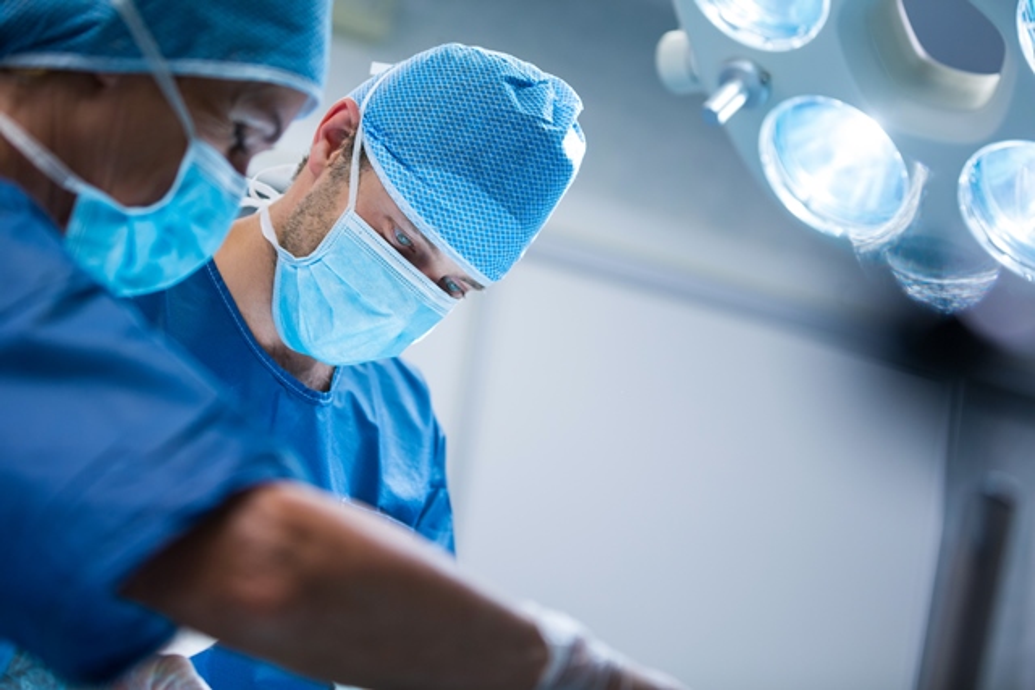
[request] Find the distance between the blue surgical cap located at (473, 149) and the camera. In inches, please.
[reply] 42.3 inches
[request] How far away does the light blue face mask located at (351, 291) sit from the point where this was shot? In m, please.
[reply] 1.098 meters
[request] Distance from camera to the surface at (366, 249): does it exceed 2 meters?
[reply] no
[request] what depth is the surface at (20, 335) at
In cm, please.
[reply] 73.2 centimeters
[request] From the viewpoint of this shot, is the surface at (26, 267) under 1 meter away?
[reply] yes
